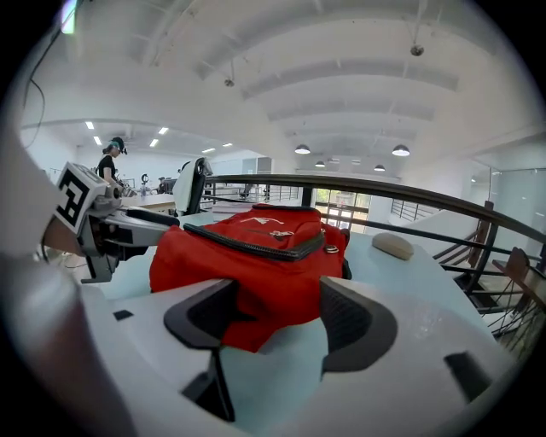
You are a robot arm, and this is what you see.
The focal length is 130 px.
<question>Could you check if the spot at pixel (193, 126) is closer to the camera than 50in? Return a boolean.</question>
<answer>false</answer>
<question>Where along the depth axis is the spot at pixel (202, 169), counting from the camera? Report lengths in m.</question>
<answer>1.017m</answer>
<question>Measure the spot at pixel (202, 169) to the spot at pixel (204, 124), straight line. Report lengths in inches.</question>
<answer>107.9in</answer>
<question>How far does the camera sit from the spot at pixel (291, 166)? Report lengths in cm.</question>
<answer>710.6cm</answer>
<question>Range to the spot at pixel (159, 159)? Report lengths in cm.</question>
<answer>501.7cm</answer>
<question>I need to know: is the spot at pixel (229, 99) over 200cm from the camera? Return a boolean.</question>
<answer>true</answer>
